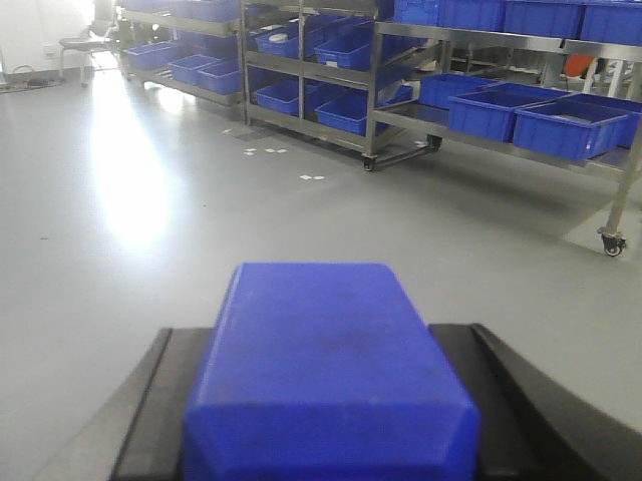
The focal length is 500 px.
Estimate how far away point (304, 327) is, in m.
0.09
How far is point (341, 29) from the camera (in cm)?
342.8
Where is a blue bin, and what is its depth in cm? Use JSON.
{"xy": [572, 130], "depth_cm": 201.2}
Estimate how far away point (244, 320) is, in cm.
9.6
